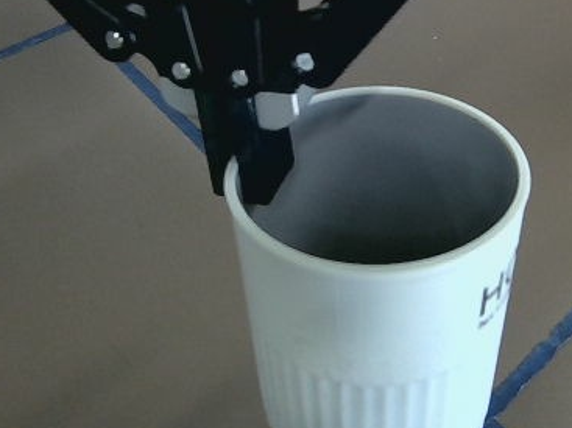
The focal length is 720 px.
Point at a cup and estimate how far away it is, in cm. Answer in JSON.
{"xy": [399, 291], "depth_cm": 18.5}
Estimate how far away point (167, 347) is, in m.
0.37
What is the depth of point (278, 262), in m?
0.19
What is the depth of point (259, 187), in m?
0.22
